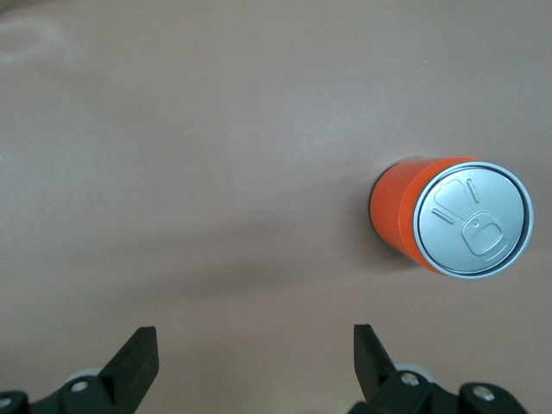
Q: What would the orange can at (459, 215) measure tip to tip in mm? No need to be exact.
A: Around 247 mm
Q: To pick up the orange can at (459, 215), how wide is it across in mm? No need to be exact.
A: Around 166 mm
